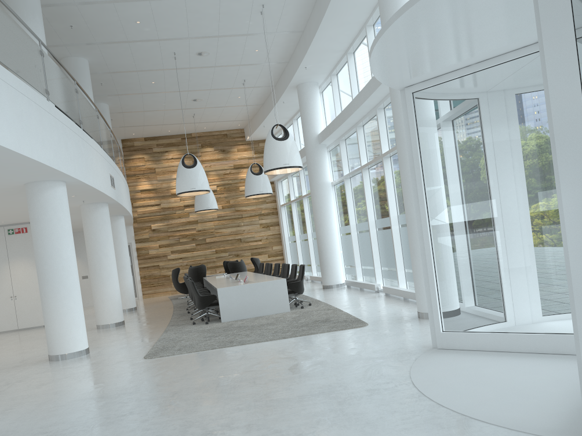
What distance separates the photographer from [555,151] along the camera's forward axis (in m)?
3.24

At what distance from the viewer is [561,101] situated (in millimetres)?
3132

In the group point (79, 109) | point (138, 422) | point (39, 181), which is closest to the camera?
point (138, 422)

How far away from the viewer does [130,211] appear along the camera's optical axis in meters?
16.5

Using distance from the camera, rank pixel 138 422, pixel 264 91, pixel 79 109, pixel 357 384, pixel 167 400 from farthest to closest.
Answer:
pixel 264 91 → pixel 79 109 → pixel 167 400 → pixel 357 384 → pixel 138 422

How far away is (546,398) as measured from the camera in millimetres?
3954

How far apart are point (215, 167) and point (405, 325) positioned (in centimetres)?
1577

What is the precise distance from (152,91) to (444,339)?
1307 centimetres

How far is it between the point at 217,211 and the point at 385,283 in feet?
36.1

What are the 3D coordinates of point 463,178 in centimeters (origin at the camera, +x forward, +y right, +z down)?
(577, 192, -44)

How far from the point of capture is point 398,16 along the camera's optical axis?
4157mm

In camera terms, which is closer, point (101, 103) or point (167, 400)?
point (167, 400)

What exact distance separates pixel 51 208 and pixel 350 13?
7167 millimetres

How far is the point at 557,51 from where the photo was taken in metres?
3.14

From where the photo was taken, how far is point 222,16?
11.8m

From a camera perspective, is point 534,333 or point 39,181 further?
point 39,181

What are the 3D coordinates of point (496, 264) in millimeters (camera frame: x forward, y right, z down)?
(5554, 2233, 511)

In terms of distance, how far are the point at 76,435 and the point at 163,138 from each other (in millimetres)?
18530

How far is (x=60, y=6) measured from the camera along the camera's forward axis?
411 inches

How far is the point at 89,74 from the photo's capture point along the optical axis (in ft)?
43.2

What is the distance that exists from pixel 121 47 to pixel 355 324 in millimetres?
8906

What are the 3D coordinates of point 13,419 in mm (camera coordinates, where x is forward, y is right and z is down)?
(5364, -2966, 2150)

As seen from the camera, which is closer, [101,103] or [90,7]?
[90,7]
